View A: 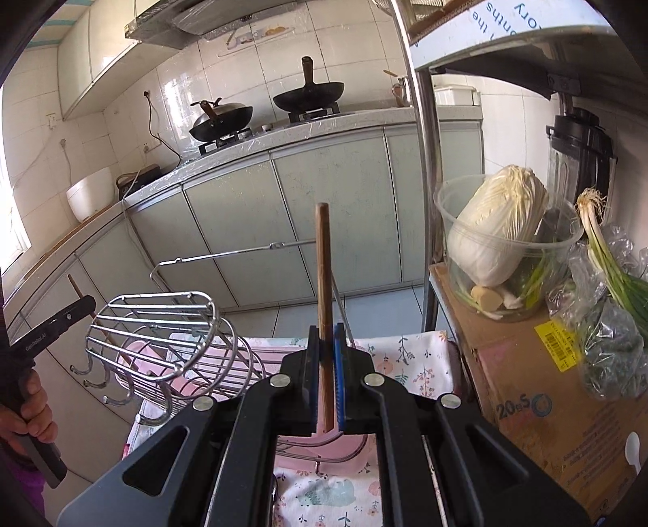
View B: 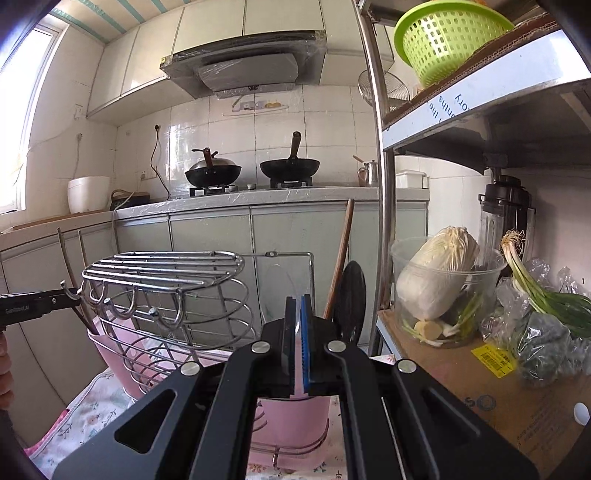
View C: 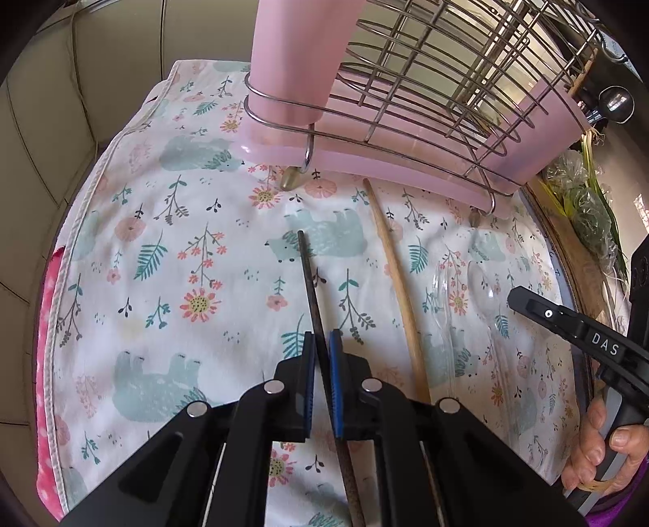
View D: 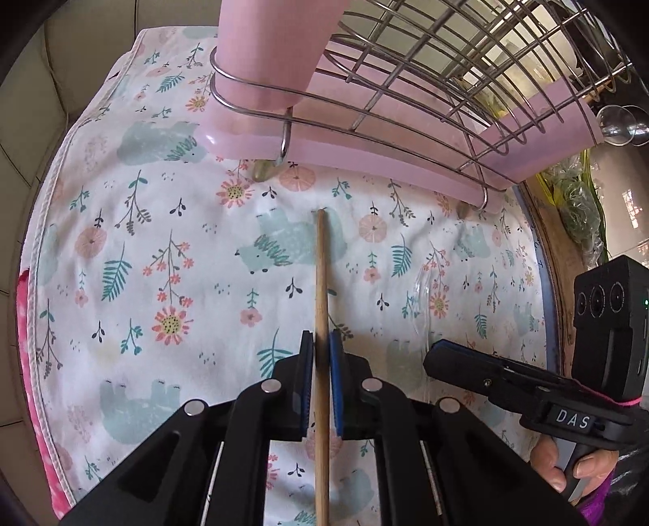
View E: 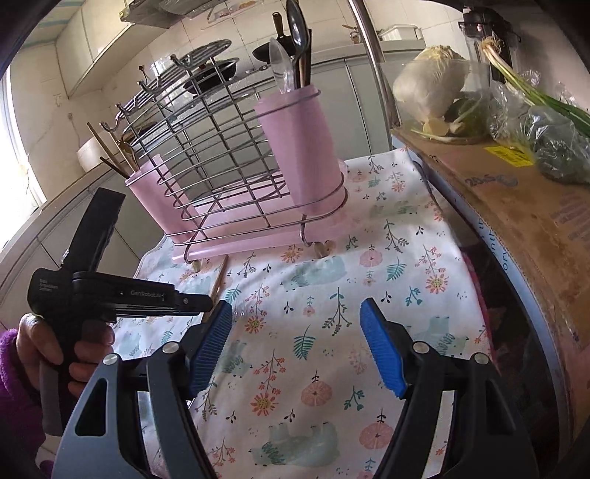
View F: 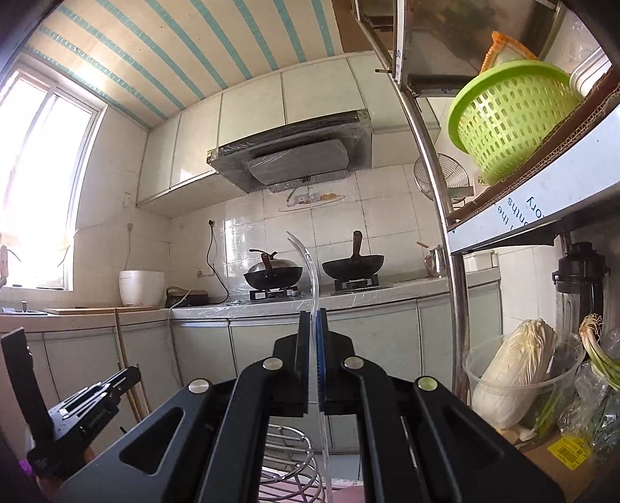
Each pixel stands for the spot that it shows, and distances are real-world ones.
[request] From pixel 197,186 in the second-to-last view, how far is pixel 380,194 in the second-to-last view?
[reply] Roughly 105.5 cm.
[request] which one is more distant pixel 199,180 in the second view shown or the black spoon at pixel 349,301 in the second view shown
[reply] Pixel 199,180 in the second view shown.
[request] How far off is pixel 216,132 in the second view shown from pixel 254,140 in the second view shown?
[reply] Roughly 28.5 cm.
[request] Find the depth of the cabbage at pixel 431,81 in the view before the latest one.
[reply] Roughly 25.0 cm.
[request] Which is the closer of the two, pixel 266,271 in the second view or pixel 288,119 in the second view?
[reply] Pixel 266,271 in the second view.
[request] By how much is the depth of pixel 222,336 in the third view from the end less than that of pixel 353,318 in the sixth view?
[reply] 75.7 cm.
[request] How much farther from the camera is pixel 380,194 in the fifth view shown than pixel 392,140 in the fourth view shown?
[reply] 14.2 cm.
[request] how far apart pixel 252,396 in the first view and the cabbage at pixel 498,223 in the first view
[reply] Roughly 32.8 cm.
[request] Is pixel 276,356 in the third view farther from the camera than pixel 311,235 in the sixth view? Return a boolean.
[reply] False
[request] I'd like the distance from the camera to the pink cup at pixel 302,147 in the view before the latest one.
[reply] Roughly 18.3 cm.
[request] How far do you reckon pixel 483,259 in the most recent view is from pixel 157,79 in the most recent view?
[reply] Roughly 221.2 cm.
